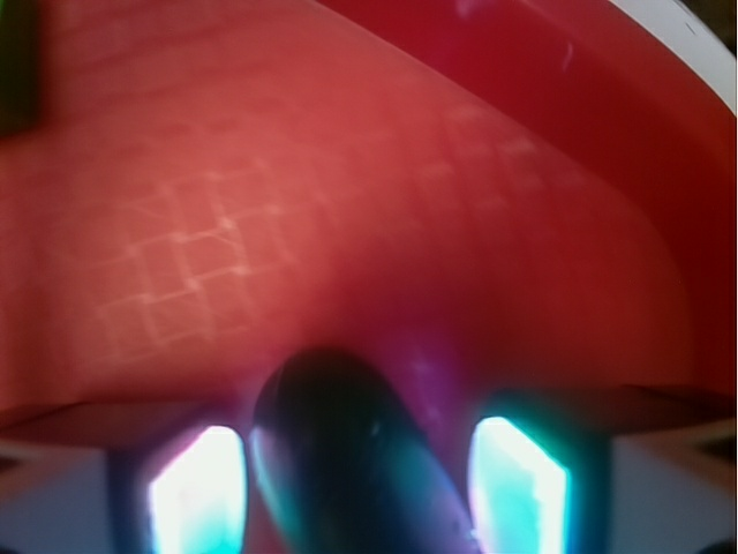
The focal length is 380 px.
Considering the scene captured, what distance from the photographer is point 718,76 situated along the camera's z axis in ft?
0.265
